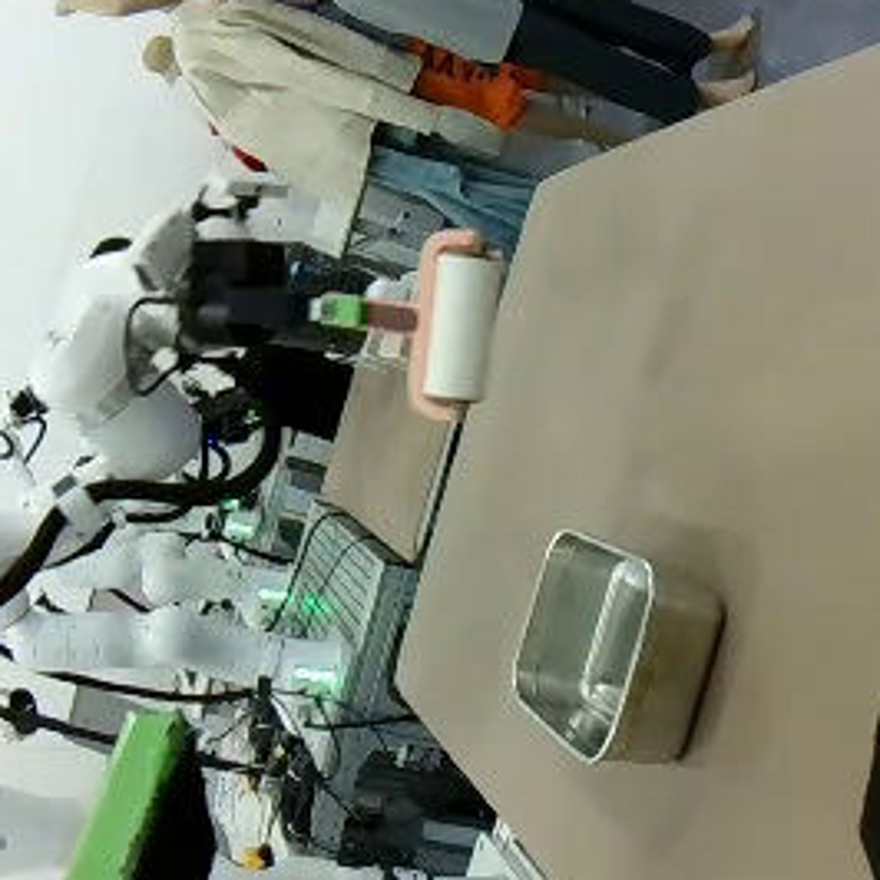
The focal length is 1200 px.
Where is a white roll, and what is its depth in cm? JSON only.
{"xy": [468, 282], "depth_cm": 82.9}
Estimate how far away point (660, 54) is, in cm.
289.1
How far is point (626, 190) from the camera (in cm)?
107.2
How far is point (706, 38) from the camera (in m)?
2.92
